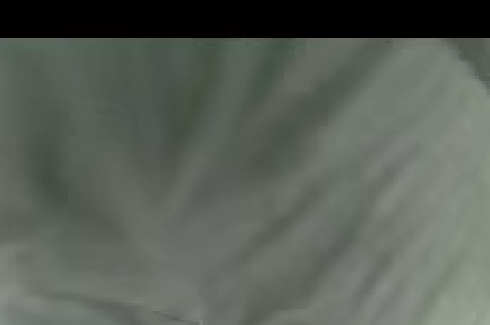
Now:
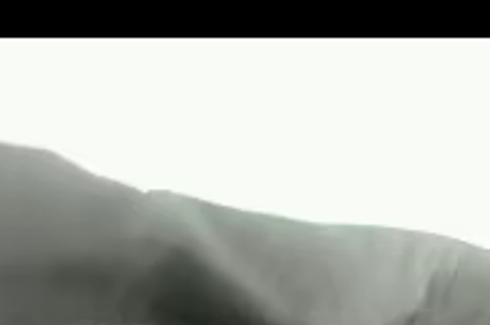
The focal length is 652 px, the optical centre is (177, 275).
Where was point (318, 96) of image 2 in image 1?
out of view
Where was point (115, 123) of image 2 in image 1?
out of view
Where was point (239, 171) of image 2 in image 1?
out of view
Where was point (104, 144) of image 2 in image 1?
out of view
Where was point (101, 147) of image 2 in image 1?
out of view
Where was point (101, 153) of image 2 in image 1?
out of view
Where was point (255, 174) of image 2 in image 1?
out of view
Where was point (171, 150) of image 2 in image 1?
out of view
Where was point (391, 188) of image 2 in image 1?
out of view
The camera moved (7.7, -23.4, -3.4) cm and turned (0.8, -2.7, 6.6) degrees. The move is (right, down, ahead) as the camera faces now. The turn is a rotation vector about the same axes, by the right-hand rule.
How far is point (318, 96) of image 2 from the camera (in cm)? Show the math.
Match in image 1: out of view, so can't triangulate
Depth ≈ 27.1 cm
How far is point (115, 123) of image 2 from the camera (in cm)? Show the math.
Match in image 1: out of view, so can't triangulate
Depth ≈ 21.2 cm
